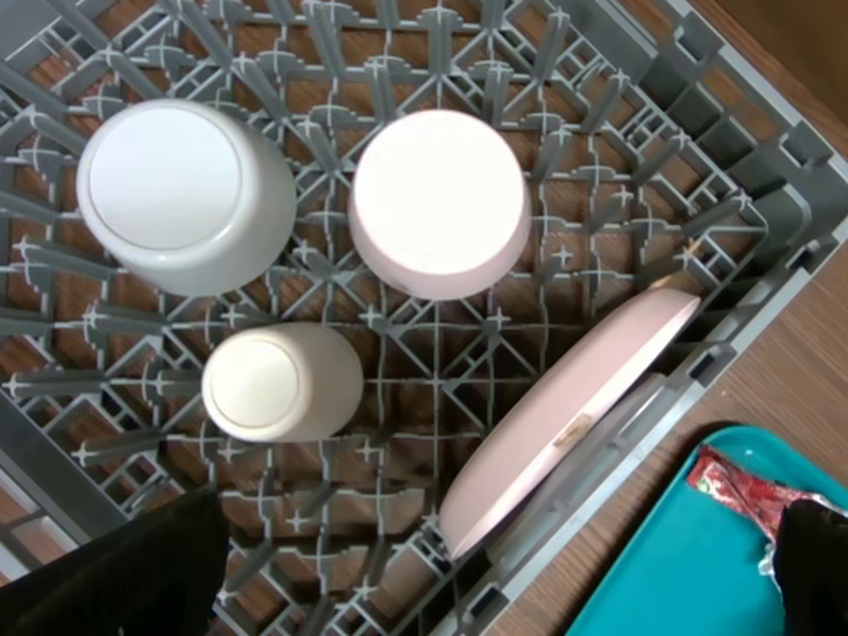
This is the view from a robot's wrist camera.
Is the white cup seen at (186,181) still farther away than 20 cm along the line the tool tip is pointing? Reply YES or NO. YES
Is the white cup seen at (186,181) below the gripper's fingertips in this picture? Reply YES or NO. NO
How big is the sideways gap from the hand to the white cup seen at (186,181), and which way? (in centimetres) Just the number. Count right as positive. -17.4
